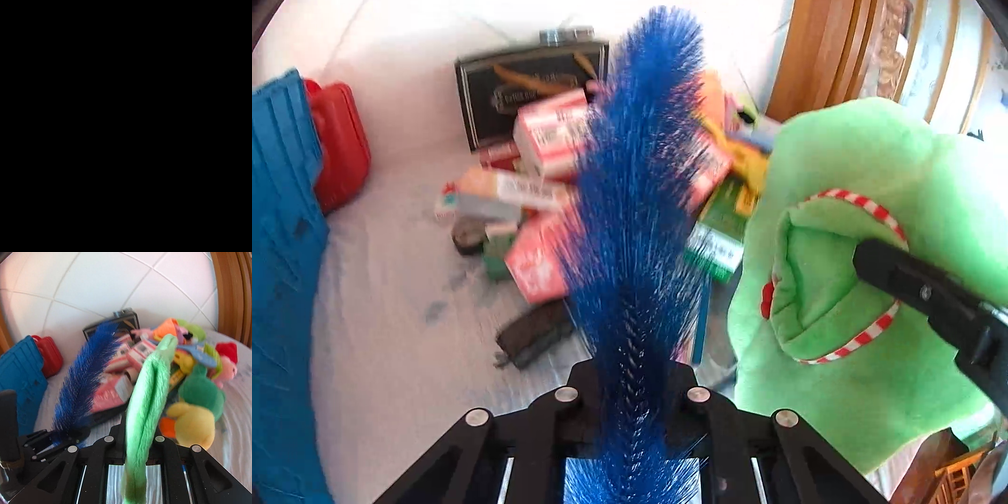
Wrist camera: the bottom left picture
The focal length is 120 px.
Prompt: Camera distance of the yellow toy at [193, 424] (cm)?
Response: I'd say 15.7 centimeters.

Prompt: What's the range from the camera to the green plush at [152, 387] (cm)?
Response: The depth is 6.9 centimeters.

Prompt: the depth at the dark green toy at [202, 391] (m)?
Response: I'd say 0.193 meters.

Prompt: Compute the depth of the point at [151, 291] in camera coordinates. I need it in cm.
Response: Roughly 54.5 centimeters from the viewpoint.

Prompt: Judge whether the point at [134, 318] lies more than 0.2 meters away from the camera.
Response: Yes.

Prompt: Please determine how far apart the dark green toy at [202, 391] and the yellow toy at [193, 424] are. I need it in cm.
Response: roughly 7.2 centimeters

